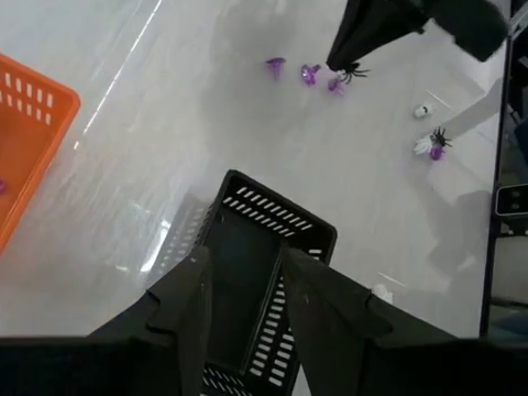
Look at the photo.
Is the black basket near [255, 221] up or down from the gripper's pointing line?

Move the gripper down.

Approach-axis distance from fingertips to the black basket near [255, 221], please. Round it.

I'd say 8 inches.

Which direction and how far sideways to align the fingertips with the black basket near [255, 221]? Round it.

It's 1 inch to the right.

